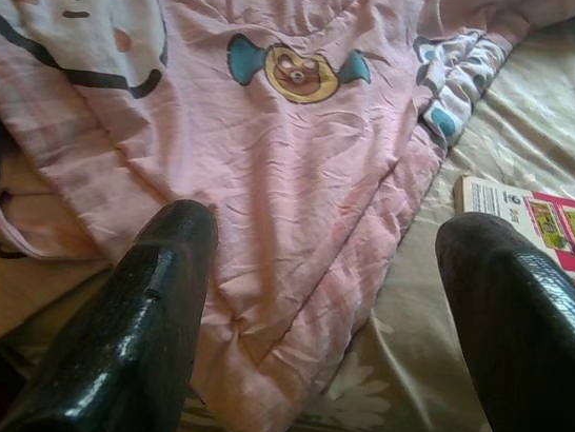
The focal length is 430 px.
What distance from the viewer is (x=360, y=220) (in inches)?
12.68

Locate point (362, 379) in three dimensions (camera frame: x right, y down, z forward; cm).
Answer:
(5.2, 11.5, 29.6)

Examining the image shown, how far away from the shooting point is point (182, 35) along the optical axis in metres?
0.386

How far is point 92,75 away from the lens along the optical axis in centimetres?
29.6

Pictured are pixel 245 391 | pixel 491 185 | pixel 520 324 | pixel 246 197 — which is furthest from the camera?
pixel 491 185

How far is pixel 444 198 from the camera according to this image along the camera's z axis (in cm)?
36.6

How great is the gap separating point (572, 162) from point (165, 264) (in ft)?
1.521

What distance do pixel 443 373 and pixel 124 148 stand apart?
274mm

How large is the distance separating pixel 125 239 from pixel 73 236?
0.038m

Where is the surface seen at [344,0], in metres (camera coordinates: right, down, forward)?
(0.064, -0.242, 0.470)

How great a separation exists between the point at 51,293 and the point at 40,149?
98 millimetres

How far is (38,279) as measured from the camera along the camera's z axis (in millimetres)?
289

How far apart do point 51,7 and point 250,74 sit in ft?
0.541

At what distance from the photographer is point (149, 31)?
0.348 meters

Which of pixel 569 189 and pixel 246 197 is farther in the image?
pixel 569 189

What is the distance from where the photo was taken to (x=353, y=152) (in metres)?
0.354

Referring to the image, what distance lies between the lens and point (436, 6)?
19.57 inches

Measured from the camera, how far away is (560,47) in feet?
1.803

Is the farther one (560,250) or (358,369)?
(560,250)

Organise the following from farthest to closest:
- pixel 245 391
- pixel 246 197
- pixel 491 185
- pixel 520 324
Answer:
pixel 491 185 → pixel 246 197 → pixel 245 391 → pixel 520 324

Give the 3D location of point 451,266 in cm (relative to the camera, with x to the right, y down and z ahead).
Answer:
(3.7, 1.1, 9.4)

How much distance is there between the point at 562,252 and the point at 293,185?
0.738 feet

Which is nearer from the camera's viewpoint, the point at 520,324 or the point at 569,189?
the point at 520,324
